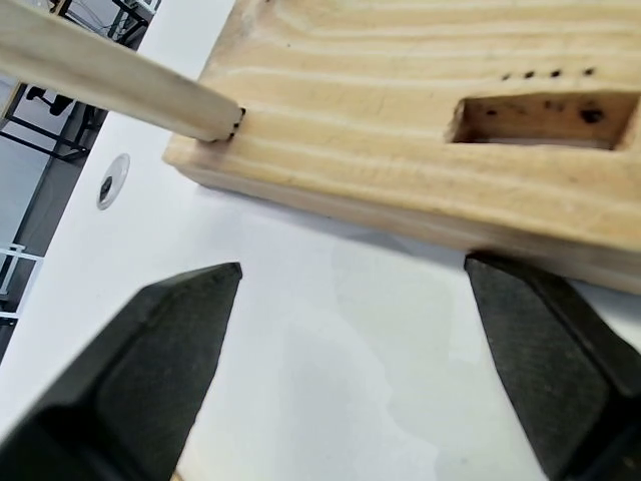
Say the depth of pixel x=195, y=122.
132 mm
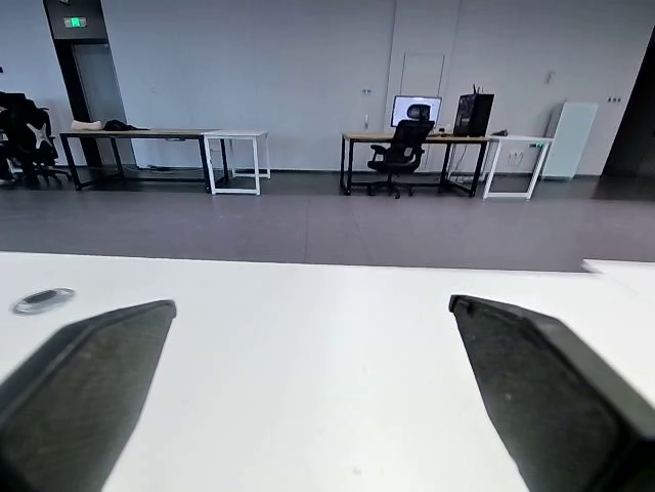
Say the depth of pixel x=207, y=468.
194 mm
